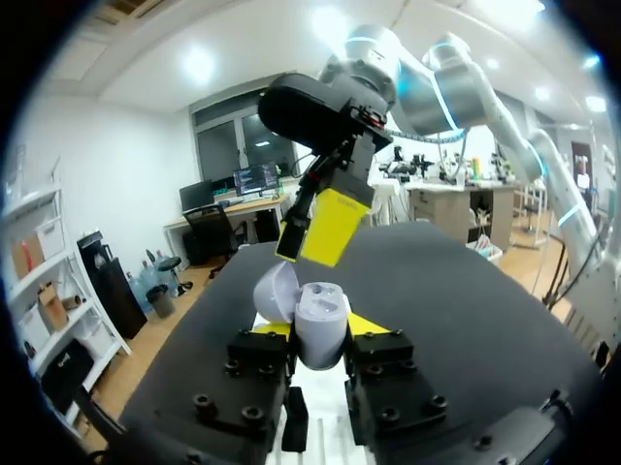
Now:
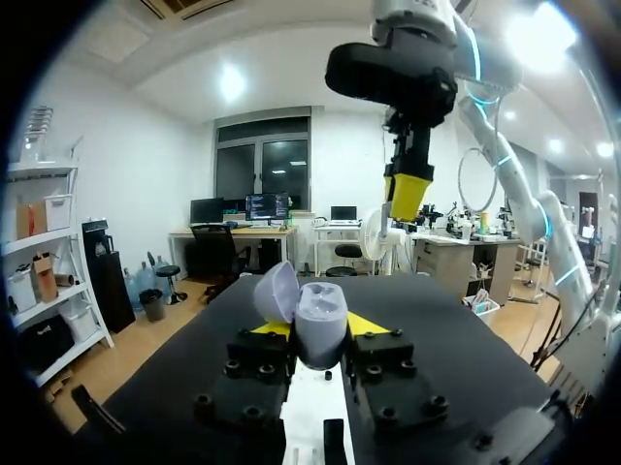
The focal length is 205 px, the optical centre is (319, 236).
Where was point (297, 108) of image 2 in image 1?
[271, 77]
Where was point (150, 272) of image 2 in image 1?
[152, 269]
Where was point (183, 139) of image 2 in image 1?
[161, 132]
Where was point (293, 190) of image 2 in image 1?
[279, 158]
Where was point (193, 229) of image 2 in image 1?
[186, 216]
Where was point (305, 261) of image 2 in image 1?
hidden
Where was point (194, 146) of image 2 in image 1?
[172, 136]
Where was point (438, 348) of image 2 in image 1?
[449, 292]
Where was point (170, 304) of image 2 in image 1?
[177, 296]
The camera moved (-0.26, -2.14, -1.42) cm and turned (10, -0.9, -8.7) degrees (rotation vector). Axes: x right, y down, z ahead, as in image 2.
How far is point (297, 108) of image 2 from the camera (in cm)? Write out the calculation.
Same point in image 1: (271, 77)
Lens distortion: too large to triangulate
Depth by eye ≈ 258.6 cm
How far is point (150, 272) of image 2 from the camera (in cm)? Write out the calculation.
Same point in image 1: (152, 269)
Lens distortion: too large to triangulate
Depth by eye ≈ 163.3 cm
